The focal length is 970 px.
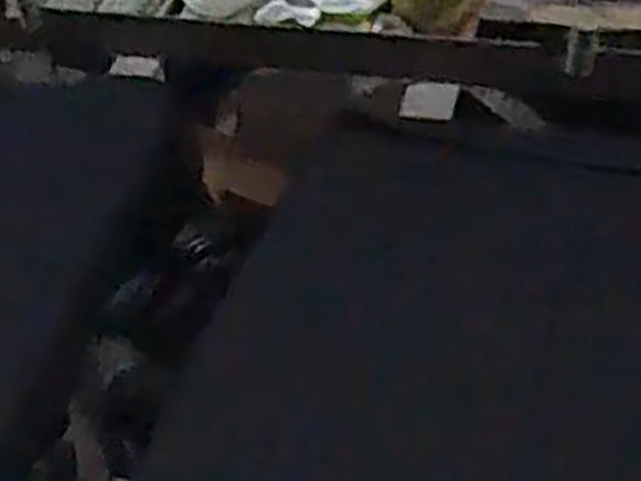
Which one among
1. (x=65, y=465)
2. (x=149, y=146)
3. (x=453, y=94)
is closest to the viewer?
(x=65, y=465)

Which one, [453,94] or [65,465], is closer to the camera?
[65,465]

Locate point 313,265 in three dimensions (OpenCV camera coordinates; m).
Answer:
(-0.008, 0.029, 1.072)

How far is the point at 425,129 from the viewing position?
104.2 centimetres

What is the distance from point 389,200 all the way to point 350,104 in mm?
110

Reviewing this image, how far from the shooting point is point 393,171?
41.54 inches

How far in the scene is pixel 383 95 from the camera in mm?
1044

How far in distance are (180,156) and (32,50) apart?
20.6 centimetres

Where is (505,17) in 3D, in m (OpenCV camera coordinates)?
(0.198, -0.236, 1.076)

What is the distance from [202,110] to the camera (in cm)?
107.9

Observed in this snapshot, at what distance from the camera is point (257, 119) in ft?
3.529

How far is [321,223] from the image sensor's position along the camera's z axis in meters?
1.067

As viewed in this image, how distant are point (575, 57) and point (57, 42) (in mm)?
561

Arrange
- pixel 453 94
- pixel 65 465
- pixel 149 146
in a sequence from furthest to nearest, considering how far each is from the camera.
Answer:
pixel 149 146 → pixel 453 94 → pixel 65 465

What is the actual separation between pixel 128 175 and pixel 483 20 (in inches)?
16.52

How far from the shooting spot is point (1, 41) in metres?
1.126

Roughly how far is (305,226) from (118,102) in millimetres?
246

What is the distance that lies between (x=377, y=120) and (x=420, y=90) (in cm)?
7.5

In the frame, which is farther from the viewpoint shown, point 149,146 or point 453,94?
point 149,146

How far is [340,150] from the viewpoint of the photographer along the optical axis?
1.060 m

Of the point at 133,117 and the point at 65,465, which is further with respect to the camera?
the point at 133,117

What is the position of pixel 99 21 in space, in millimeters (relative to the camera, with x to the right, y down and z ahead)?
(-242, -237, 1088)

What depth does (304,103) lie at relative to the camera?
1.068 metres
